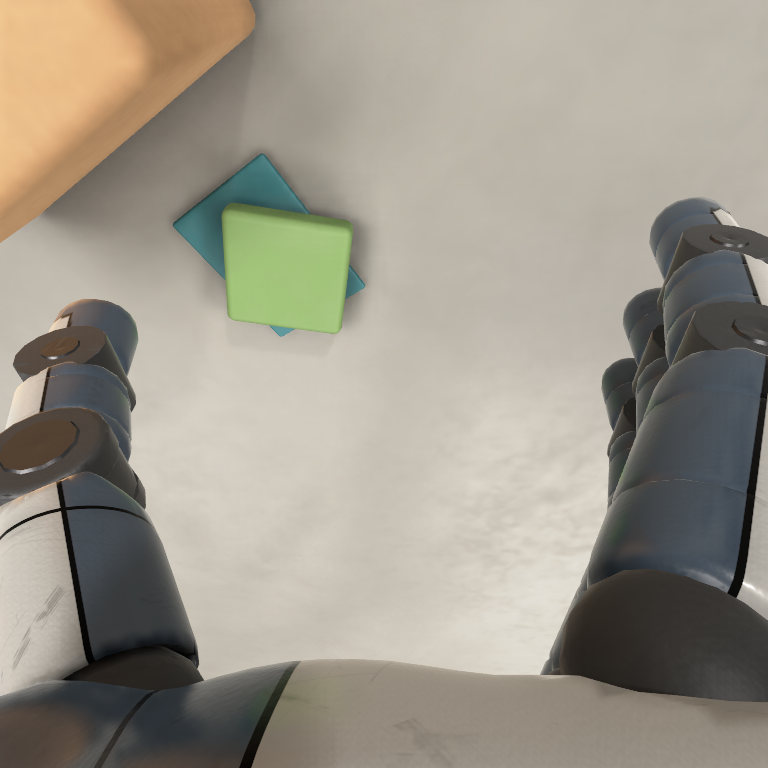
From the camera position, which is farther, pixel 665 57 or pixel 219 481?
pixel 219 481

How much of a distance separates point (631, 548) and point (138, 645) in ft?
0.194

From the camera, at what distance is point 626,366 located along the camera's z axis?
0.140 m

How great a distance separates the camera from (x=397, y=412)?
0.484m

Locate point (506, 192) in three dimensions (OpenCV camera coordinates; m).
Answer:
(0.086, -0.134, 0.343)

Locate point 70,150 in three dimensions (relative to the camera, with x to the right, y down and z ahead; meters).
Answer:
(-0.112, -0.083, 0.175)

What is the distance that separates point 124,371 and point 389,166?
0.865ft

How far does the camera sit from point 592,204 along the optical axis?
34.8cm

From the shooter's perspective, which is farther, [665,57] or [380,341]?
[380,341]

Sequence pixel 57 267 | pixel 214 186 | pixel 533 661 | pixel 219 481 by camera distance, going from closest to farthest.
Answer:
pixel 214 186 < pixel 57 267 < pixel 219 481 < pixel 533 661

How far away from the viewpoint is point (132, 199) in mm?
350

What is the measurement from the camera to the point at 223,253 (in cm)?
37.0

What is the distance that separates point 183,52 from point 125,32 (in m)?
0.035

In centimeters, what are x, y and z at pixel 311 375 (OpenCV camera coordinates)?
(-6.7, -0.8, 45.4)

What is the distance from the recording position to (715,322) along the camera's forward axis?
0.072 metres

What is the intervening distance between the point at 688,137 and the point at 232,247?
0.312 meters

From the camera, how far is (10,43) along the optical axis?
5.85 inches

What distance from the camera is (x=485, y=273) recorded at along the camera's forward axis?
38.4 cm

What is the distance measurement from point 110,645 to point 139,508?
27mm

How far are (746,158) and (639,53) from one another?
0.353 feet

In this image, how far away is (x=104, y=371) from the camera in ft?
0.359

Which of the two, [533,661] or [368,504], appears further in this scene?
[533,661]

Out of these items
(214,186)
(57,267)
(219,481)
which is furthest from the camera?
(219,481)
